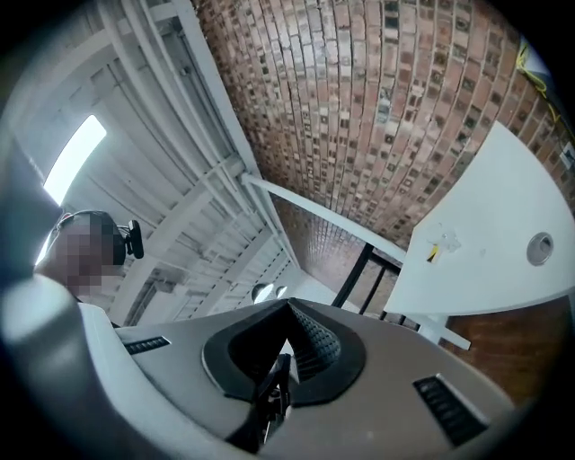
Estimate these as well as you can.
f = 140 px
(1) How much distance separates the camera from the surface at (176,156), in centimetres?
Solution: Approx. 142cm
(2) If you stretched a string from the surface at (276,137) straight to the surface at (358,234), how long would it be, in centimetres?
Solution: Approx. 120cm
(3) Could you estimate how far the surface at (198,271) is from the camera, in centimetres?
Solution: Approx. 244cm
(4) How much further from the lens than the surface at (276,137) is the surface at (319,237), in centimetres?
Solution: Approx. 125cm
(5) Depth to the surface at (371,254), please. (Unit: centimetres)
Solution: Approx. 128cm
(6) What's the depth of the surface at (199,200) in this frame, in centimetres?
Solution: Approx. 170cm
